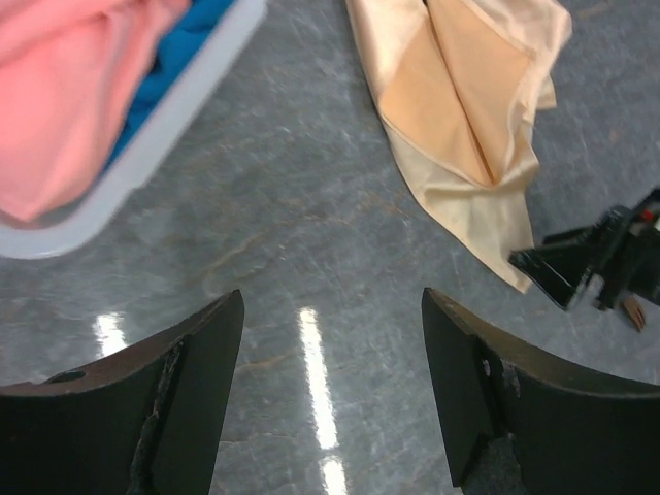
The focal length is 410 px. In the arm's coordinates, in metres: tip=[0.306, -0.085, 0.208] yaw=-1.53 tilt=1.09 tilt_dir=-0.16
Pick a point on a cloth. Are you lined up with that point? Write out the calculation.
Cloth: pixel (76, 57)
Going straight down, the gripper lands at: (249, 310)
Gap right in the image ≈ -0.116 m
Gap up in the image ≈ 0.141 m
Image right, in the arm's axes = (cos(yaw), sin(yaw)) = (cos(-1.53), sin(-1.53)) = (0.041, -0.999)
Image up, in the arm's axes = (-sin(yaw), cos(yaw)) = (0.999, 0.041)
Move = gap right × image right + gap up × image up = -0.116 × (0.041, -0.999) + 0.141 × (0.999, 0.041) = (0.136, 0.122) m
Target = tip + move = (0.306, -0.085) + (0.136, 0.122) = (0.442, 0.037) m
Distance to move = √(0.136² + 0.122²) = 0.183 m
Lined up (within 0.02 m)? 0.183 ≥ 0.02, so no
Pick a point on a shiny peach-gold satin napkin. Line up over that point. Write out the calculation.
Shiny peach-gold satin napkin: pixel (457, 69)
Going straight down, the gripper lands at: (249, 310)
Gap right in the image ≈ 0.199 m
Gap up in the image ≈ 0.244 m
Image right, in the arm's axes = (cos(yaw), sin(yaw)) = (cos(-1.53), sin(-1.53)) = (0.041, -0.999)
Image up, in the arm's axes = (-sin(yaw), cos(yaw)) = (0.999, 0.041)
Move = gap right × image right + gap up × image up = 0.199 × (0.041, -0.999) + 0.244 × (0.999, 0.041) = (0.252, -0.189) m
Target = tip + move = (0.306, -0.085) + (0.252, -0.189) = (0.558, -0.274) m
Distance to move = √(0.252² + (-0.189)²) = 0.315 m
Lined up to begin with (within 0.02 m)? 0.315 ≥ 0.02, so no
